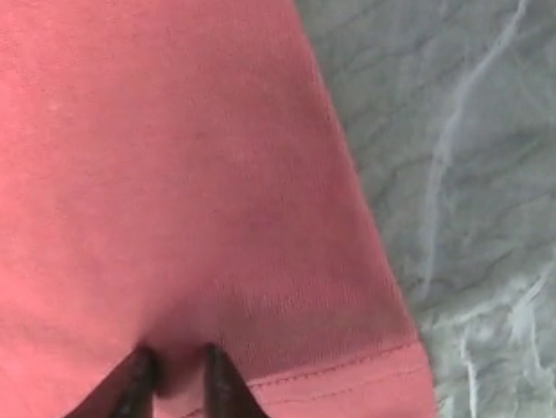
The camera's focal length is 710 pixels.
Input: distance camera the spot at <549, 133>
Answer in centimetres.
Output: ~12.7 cm
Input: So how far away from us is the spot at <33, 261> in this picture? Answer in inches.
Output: ~5.0 in
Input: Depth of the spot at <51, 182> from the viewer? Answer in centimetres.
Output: ~11.9 cm
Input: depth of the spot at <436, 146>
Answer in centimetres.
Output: ~12.6 cm
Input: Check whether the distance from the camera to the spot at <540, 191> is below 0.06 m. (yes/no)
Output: No
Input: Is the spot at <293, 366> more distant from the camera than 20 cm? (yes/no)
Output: No
